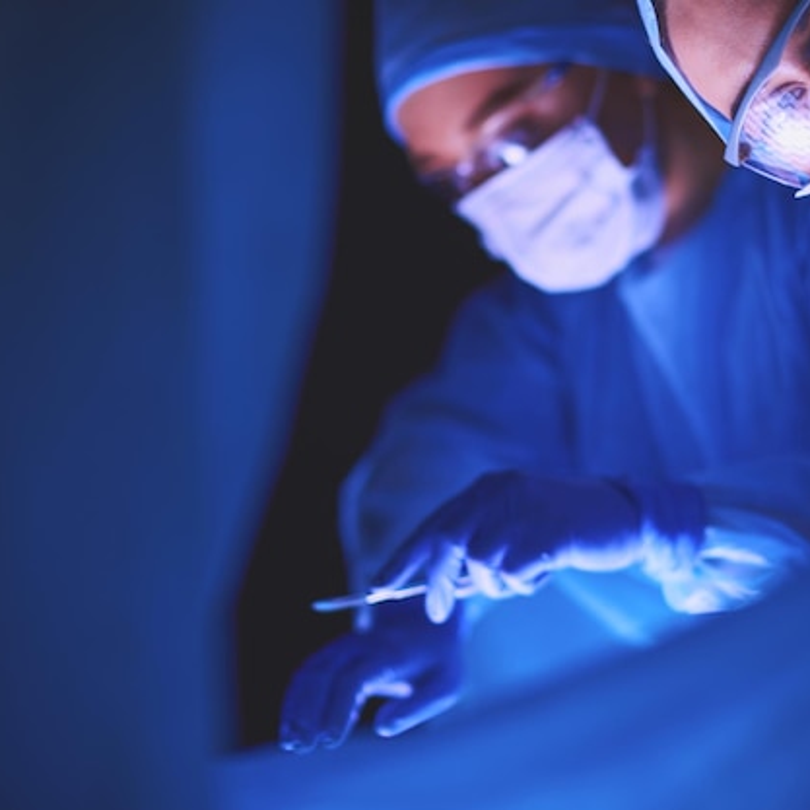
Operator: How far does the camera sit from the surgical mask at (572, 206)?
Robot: About 1.119 m.
